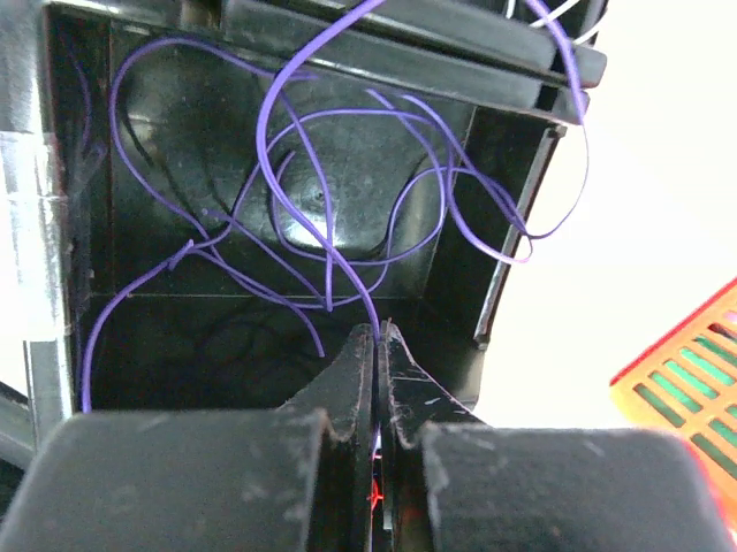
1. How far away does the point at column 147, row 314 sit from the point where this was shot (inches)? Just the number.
7.0
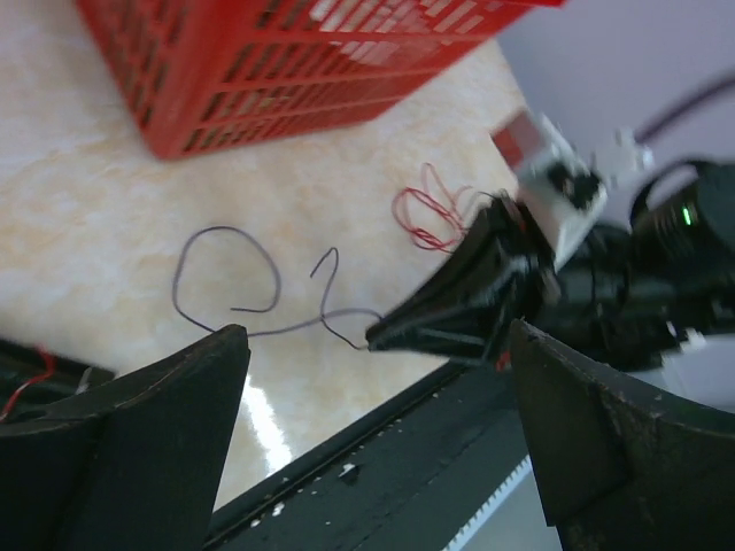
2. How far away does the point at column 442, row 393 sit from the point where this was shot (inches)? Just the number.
17.6
